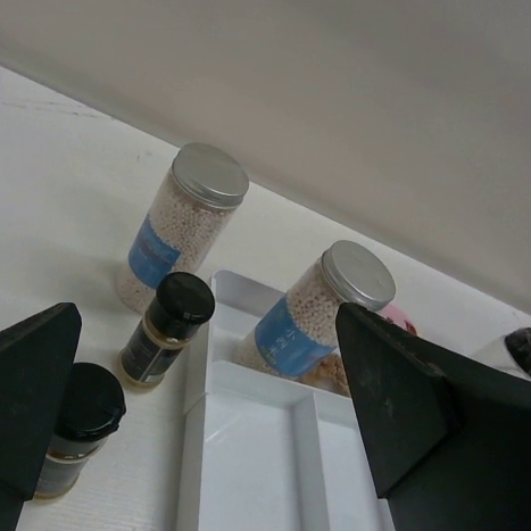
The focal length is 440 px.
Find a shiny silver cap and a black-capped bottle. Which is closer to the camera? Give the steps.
Shiny silver cap: at (204, 169), depth ≈ 31.3 cm
Black-capped bottle: at (184, 304), depth ≈ 28.2 cm
Comparison: 28.2 < 31.3
Answer: black-capped bottle
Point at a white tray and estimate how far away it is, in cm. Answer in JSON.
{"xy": [275, 462], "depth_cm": 35.4}
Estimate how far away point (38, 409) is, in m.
0.118
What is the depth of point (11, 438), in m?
0.104
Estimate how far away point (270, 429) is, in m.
0.372
